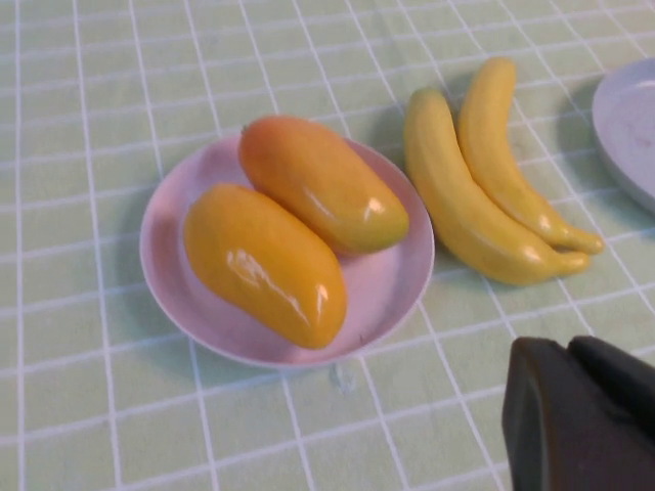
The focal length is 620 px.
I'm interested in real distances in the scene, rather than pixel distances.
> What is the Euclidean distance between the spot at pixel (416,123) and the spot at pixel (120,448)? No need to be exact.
29 cm
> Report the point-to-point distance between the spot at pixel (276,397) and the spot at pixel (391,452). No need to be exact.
7 cm
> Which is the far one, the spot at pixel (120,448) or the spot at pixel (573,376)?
The spot at pixel (120,448)
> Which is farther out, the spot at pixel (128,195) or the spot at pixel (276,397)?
The spot at pixel (128,195)
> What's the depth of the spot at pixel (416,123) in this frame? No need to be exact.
45 cm
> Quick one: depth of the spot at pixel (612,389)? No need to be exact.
9 cm
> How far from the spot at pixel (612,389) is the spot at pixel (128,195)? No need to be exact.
40 cm
